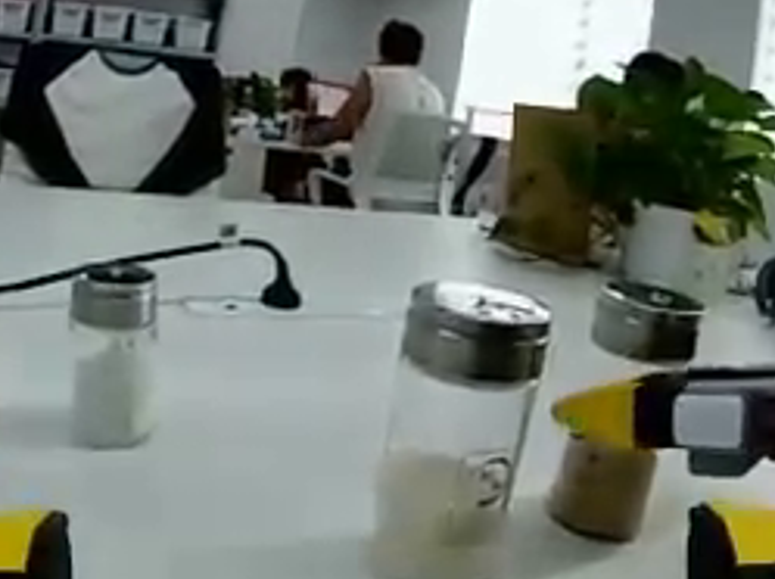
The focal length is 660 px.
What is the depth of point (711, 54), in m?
2.579
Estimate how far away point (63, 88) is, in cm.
116.6
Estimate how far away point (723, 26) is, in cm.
250.7
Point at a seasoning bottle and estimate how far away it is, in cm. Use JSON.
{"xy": [471, 353], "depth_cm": 21.9}
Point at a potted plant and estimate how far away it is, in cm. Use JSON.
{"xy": [680, 144], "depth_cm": 89.5}
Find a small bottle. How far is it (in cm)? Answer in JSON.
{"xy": [110, 306], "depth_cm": 28.7}
